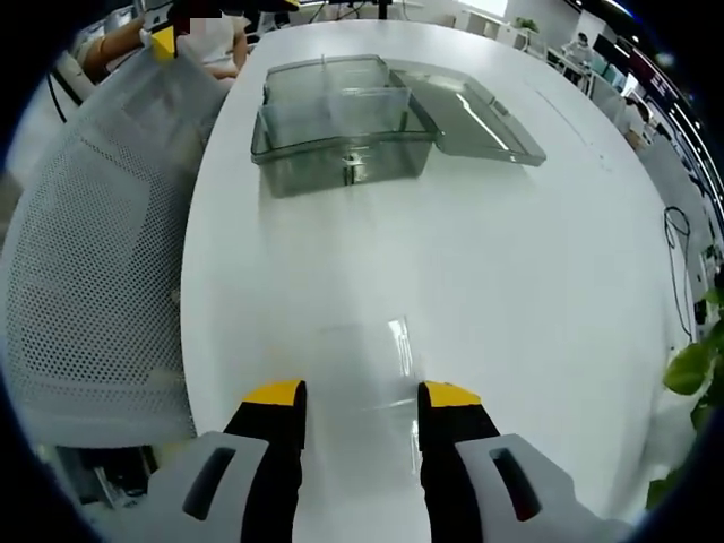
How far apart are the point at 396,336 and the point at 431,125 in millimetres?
138

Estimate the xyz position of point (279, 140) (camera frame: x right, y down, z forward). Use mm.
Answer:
(-65, -108, 159)

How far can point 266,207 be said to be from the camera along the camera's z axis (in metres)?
0.158

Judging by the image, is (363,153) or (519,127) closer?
(363,153)

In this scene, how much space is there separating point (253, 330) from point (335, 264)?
6.4 centimetres

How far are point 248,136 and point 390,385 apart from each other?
0.246 m

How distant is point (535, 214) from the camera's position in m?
0.162

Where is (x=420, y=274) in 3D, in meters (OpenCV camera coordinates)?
(0.035, -0.002, 0.142)

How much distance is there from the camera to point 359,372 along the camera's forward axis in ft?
0.404

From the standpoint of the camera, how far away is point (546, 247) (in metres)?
0.151

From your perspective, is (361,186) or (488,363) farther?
(361,186)

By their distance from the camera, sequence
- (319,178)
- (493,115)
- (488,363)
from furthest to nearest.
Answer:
(493,115), (319,178), (488,363)

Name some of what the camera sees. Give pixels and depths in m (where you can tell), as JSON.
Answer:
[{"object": "mesh chair", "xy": [92, 283]}, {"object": "box", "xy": [336, 119], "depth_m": 0.153}]

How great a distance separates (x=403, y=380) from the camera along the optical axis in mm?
122

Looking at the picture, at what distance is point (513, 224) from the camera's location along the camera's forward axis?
0.157 meters

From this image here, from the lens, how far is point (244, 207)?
0.518 ft

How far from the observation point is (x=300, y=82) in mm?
187

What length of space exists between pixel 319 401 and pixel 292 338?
0.038 m
